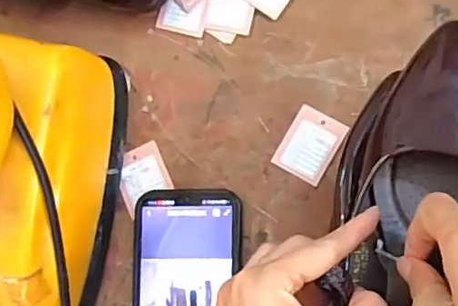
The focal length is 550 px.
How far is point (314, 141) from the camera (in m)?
0.404
